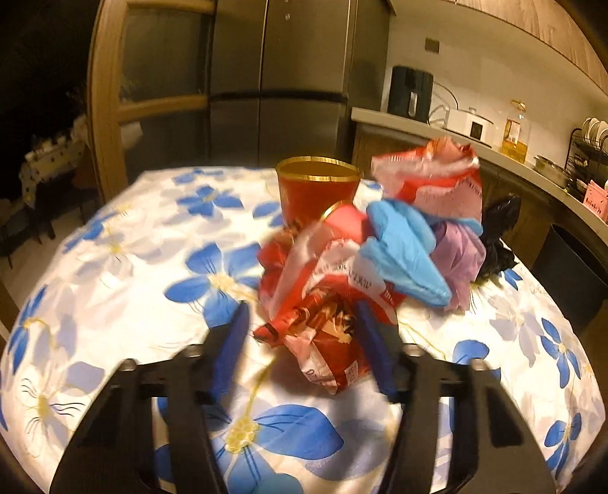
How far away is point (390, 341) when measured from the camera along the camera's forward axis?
0.082 m

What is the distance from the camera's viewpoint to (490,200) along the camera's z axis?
27.39 inches

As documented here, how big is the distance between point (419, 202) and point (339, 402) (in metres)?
0.148

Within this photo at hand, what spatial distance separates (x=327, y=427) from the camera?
0.100 metres

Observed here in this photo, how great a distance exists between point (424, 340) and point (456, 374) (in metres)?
0.105

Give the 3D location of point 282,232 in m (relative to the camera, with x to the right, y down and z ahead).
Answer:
(-0.013, -0.010, 0.153)

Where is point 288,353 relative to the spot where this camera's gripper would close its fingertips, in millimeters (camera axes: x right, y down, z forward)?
(-8, 32, 9)

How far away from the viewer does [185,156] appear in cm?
110.3

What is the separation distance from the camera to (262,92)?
2.661 feet

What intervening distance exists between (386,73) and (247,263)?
1.464 meters

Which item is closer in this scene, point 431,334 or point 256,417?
point 256,417

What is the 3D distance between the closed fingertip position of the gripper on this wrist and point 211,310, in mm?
73

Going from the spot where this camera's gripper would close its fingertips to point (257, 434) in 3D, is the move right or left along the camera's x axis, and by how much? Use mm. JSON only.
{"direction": "left", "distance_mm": 23}

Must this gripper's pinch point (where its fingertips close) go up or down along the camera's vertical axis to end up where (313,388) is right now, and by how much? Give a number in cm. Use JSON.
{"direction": "down", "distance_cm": 4.7}

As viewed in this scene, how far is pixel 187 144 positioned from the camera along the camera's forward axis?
1081mm

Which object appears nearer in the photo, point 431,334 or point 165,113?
point 431,334

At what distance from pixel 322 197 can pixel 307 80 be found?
2.550 ft

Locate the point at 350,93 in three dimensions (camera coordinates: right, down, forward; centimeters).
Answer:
(18.2, -58.9, 74.0)

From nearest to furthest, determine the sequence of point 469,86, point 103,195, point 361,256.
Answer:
point 361,256 → point 103,195 → point 469,86

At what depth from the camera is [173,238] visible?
22.6 centimetres

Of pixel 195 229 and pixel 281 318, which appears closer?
pixel 281 318

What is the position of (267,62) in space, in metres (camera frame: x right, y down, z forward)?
(-0.141, -0.755, 0.728)

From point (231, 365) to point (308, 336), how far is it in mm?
38

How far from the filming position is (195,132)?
109.3cm

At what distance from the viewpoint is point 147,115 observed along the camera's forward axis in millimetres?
752

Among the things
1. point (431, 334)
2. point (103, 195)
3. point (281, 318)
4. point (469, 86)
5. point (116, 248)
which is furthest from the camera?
point (469, 86)

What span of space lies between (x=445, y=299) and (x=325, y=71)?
0.863 metres
